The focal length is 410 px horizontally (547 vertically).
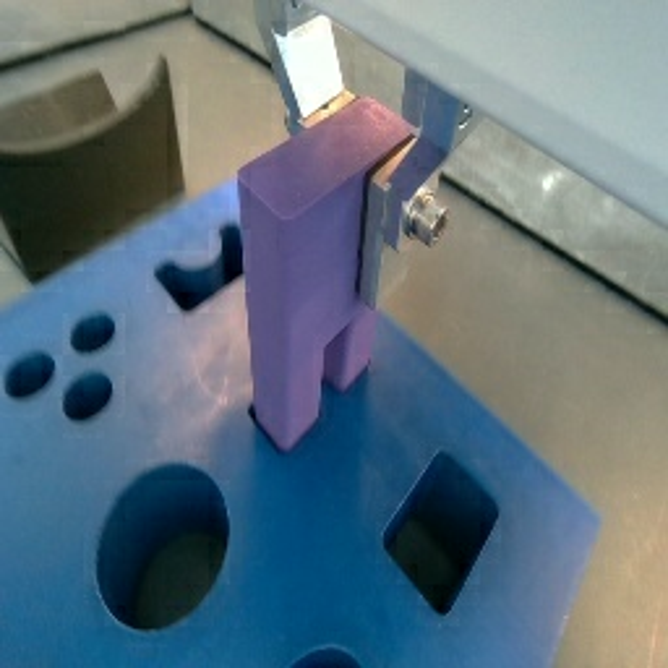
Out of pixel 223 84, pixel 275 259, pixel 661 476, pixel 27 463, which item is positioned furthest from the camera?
pixel 223 84

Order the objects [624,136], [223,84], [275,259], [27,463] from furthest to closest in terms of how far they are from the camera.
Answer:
[223,84], [27,463], [275,259], [624,136]

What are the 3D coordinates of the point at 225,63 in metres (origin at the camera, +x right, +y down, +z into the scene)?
(-0.111, -0.227, 0.451)

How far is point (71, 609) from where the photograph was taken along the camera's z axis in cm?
12.6

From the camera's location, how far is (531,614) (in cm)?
14.1

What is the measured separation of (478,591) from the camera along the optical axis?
0.14 m

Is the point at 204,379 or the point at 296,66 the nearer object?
the point at 296,66

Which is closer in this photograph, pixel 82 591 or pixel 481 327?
pixel 82 591

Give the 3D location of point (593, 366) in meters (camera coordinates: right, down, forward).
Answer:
(0.182, 0.015, 0.275)

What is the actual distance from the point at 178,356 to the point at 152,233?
2.71 inches

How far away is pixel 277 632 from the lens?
0.425 ft

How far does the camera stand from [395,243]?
4.68 inches

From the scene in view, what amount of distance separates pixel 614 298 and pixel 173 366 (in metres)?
0.32

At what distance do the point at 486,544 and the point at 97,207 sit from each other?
27.4 centimetres

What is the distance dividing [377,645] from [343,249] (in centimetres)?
9.6

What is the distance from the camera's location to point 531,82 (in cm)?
6.6

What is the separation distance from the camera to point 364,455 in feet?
0.54

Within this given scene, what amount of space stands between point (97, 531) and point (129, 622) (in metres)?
0.04

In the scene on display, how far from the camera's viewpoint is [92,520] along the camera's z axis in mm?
141

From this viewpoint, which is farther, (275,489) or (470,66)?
(275,489)

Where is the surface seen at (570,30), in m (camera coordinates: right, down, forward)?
(0.036, -0.034, 0.060)

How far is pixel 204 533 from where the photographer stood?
183 millimetres

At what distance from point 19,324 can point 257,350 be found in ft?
0.39
